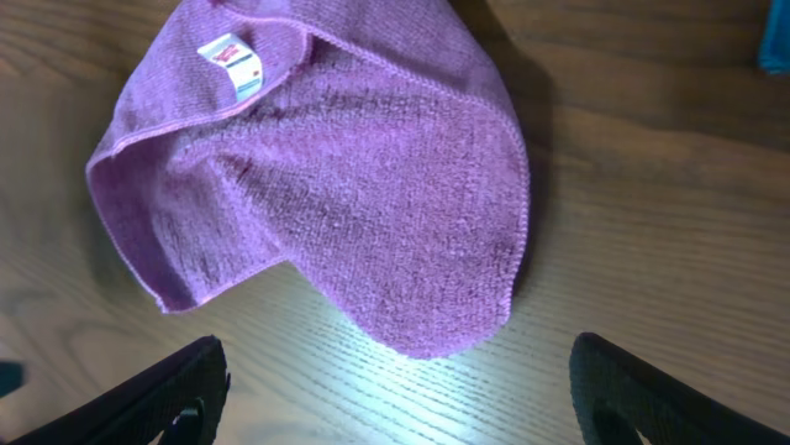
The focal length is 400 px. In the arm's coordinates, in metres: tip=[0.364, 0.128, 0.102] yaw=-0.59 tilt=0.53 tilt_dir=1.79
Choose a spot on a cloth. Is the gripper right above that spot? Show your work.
Cloth: at (349, 174)
Spot straight below the gripper: (470, 286)
Error right in the picture ≈ -0.069 m
Error up in the picture ≈ 0.050 m
Picture right, in the arm's axes = (cos(yaw), sin(yaw)) = (cos(-0.59), sin(-0.59)) = (0.831, -0.556)
Picture up, in the arm's axes = (-sin(yaw), cos(yaw)) = (0.556, 0.831)
Move = error right · picture right + error up · picture up = -0.069 · (0.831, -0.556) + 0.050 · (0.556, 0.831) = (-0.030, 0.080) m
Goal = tip + move = (0.364, 0.128) + (-0.030, 0.080) = (0.334, 0.208) m
Length of the move = √((-0.030)² + 0.080²) = 0.085 m
Lined up (within 0.02 m)? 0.085 ≥ 0.02, so no
